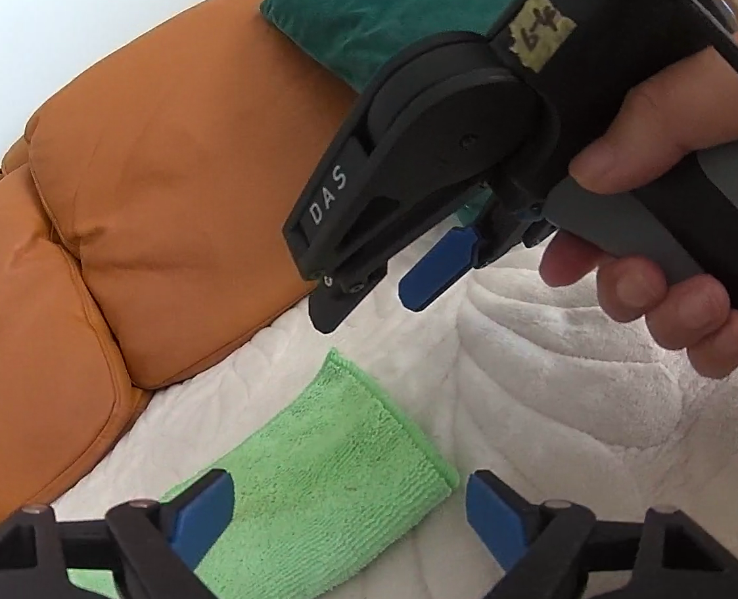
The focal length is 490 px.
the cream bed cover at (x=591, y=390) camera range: 7 in
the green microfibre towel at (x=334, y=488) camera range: 7 in
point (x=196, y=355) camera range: 17 in
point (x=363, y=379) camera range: 9 in
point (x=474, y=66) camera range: 4 in
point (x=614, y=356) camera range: 7 in
